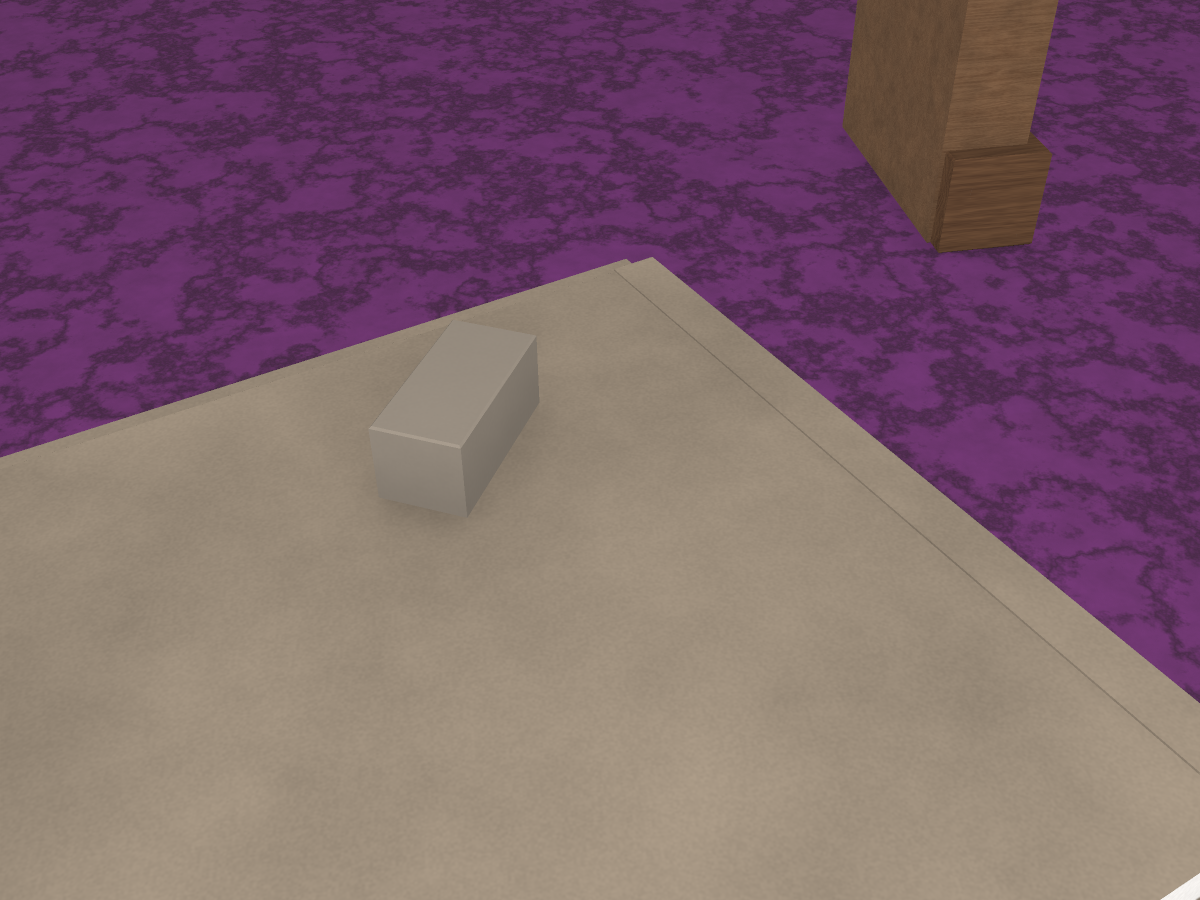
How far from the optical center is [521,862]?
0.658 ft

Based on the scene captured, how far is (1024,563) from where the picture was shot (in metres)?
0.250

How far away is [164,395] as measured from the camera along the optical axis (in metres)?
2.353

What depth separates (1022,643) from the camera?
235 mm

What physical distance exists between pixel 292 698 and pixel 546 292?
0.138m

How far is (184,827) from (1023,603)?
6.02 inches

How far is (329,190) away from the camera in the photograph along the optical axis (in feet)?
9.700

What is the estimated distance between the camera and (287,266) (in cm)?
269.9

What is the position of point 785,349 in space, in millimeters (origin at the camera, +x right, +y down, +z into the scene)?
(351, -190, 2452)

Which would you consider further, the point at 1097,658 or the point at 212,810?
the point at 1097,658

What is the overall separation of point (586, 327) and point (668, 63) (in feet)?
10.998

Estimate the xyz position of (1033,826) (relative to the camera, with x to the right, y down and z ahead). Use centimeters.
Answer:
(6.9, 6.0, 20.5)

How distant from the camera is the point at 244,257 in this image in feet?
8.952

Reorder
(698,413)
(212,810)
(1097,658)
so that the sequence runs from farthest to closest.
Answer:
(698,413) > (1097,658) > (212,810)

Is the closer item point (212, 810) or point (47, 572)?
point (212, 810)

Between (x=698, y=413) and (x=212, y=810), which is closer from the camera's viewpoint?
(x=212, y=810)

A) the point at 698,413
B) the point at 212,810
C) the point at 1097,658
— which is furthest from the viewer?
the point at 698,413

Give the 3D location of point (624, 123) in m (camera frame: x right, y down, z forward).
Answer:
(0.061, -0.812, 3.218)

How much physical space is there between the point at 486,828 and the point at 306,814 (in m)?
0.029

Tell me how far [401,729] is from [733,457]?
0.096 m

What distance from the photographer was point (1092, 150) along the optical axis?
10.124 ft

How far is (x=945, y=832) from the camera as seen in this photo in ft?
0.670

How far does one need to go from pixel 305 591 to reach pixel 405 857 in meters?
0.063
